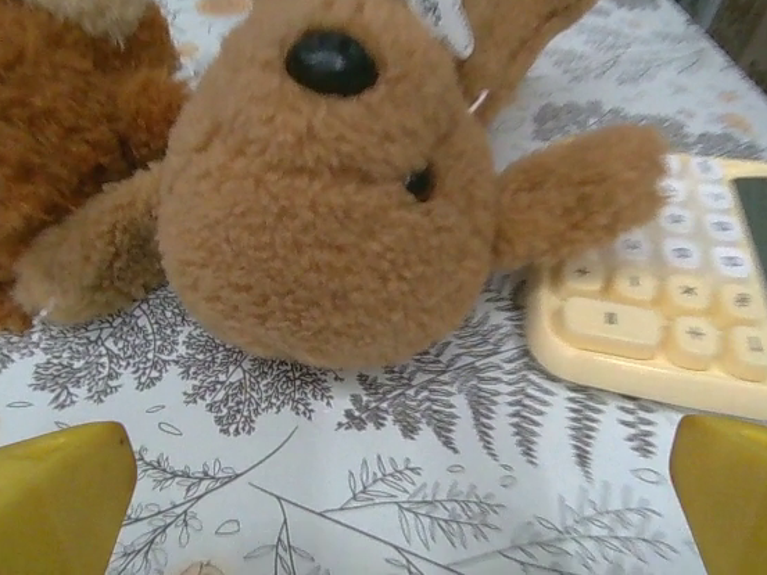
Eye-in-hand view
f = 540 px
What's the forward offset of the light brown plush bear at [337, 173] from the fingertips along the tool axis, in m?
0.059 meters
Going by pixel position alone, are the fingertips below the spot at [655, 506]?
no
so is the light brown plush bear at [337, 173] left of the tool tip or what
yes
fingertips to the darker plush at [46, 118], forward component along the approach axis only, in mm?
105 millimeters
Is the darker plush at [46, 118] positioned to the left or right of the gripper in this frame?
left
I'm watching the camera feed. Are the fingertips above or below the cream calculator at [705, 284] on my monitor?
below
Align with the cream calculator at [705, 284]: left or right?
right
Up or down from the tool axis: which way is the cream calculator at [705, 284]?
down
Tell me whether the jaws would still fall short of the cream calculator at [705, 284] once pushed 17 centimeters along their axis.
no
